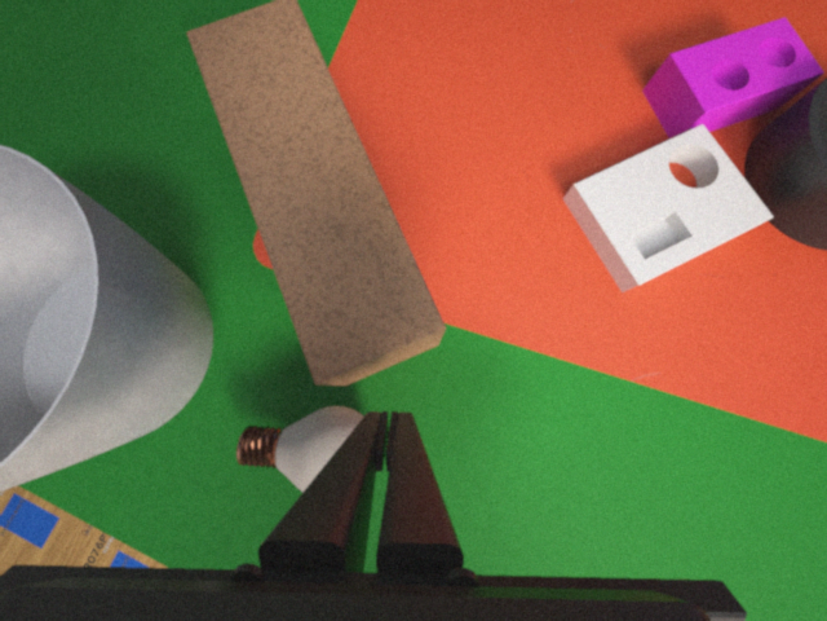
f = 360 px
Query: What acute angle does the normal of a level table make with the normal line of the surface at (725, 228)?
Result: 0 degrees
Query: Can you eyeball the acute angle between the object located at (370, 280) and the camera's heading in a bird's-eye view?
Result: 20 degrees
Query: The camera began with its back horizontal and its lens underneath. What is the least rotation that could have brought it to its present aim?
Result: 12 degrees
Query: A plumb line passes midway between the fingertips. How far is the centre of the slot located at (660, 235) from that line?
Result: 6.1 in
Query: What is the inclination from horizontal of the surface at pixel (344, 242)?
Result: 0 degrees
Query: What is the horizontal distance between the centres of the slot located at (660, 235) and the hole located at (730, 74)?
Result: 3.7 in
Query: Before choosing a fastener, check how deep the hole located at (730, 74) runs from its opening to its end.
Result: 0.4 in
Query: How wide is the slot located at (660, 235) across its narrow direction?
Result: 0.6 in
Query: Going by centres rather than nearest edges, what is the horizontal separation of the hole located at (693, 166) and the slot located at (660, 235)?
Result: 1.7 in
